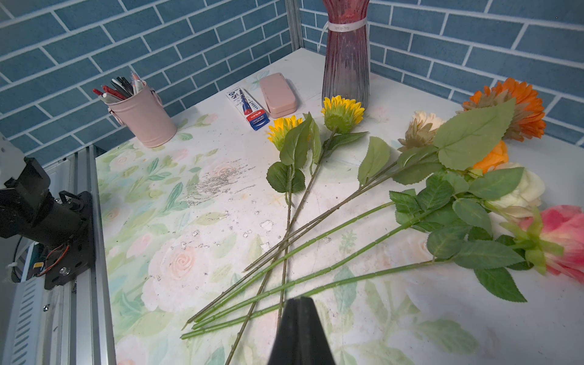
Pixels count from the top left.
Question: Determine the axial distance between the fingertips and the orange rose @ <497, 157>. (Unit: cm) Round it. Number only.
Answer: 21

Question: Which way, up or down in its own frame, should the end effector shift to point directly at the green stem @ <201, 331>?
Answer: down

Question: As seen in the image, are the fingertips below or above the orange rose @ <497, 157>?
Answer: Below.

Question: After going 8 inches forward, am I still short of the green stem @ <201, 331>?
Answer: Nope.

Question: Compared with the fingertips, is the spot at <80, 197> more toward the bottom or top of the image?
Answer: Top.

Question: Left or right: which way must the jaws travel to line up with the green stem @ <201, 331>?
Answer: left

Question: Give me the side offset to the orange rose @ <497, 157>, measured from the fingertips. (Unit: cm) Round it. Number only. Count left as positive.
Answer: -28

